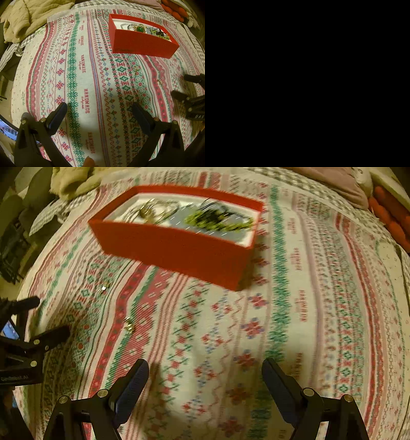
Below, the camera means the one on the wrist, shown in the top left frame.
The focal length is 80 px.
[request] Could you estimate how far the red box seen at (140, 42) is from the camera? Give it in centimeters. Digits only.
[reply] 13
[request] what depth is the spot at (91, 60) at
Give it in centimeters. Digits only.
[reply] 15
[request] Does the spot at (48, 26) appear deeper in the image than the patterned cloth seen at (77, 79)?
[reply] yes
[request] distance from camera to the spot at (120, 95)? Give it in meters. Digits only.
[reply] 0.12
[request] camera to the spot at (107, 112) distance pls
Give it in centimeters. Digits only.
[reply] 11
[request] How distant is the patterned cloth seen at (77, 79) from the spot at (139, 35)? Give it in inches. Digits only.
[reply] 6
